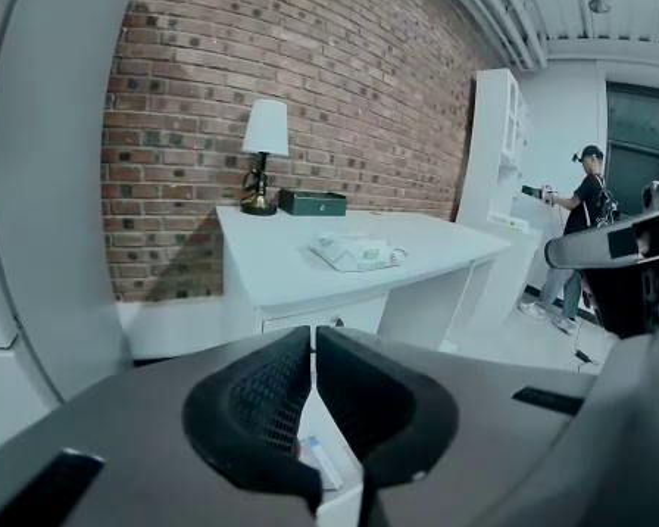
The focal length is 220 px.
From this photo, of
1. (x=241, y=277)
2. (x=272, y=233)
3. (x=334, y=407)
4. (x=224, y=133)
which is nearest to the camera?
(x=334, y=407)

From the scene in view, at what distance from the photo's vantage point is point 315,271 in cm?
41.8

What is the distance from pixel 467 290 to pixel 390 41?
58.44 inches

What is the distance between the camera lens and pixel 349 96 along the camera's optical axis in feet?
2.87

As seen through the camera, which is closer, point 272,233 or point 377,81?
point 272,233

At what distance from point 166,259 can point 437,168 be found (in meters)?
1.76

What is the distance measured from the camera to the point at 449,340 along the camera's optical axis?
1352 millimetres

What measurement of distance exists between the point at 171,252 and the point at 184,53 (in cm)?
74.3

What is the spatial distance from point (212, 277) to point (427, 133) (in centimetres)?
154.3

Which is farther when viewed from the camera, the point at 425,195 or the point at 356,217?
the point at 425,195

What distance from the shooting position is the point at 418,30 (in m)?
0.90

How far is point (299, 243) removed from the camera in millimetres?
543

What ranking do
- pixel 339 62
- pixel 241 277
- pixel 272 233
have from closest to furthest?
pixel 241 277 → pixel 272 233 → pixel 339 62

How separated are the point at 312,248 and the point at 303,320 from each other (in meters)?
0.16

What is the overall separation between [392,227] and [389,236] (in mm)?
155

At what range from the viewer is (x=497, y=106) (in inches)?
50.71

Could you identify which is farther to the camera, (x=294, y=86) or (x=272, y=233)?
(x=294, y=86)

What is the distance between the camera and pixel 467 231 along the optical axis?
1084 millimetres

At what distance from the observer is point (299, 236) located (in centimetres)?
59.9

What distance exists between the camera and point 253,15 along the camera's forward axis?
19.49 inches

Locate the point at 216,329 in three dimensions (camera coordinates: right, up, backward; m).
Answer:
(-0.500, -0.312, -0.944)

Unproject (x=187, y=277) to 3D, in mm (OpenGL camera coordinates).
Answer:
(-576, -75, -821)

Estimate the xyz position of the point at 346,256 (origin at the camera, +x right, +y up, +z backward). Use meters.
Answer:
(0.032, 0.012, -0.420)
